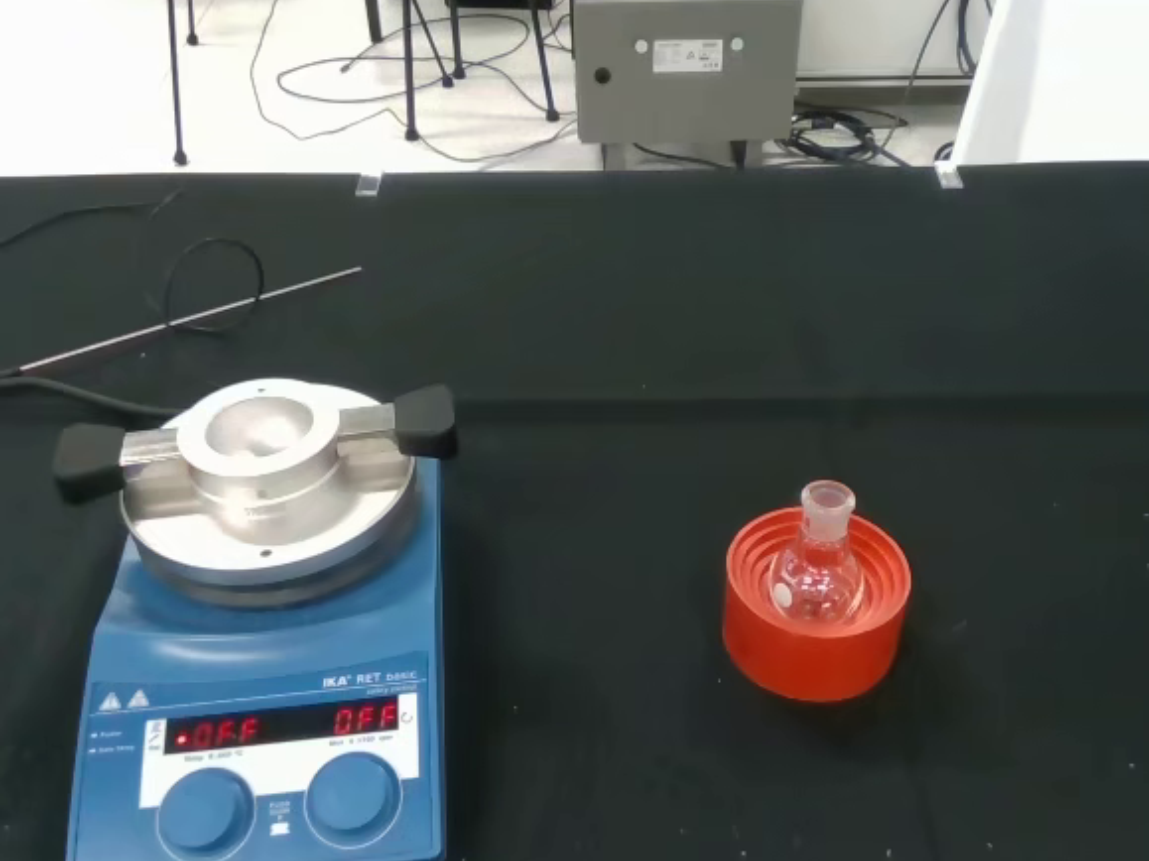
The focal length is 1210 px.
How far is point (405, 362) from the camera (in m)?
0.840
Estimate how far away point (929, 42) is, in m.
2.707
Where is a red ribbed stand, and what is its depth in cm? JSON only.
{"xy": [814, 667], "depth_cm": 60.5}
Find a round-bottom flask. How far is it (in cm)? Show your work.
Pixel: (818, 572)
Endpoints: (816, 481), (816, 619)
Span in the image = 619 - 481 = 138 px
Physical span ≈ 7.1 cm
Depth = focal length * physical span / span in the image = 1210 * 7.1 / 138 = 62.3 cm
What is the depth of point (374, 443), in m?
0.622
